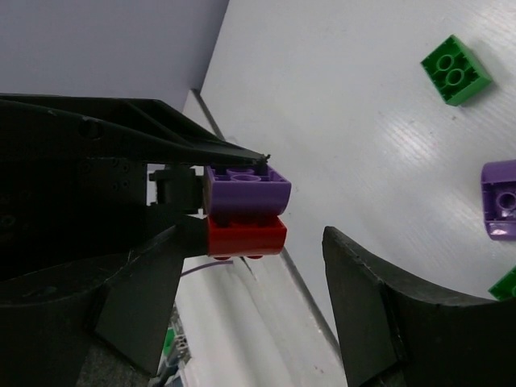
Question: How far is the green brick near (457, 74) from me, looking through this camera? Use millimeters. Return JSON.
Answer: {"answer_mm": 260}

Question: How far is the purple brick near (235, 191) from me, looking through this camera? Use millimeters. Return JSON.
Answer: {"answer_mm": 126}

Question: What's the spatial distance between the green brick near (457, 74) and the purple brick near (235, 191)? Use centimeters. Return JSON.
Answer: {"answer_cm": 23.8}

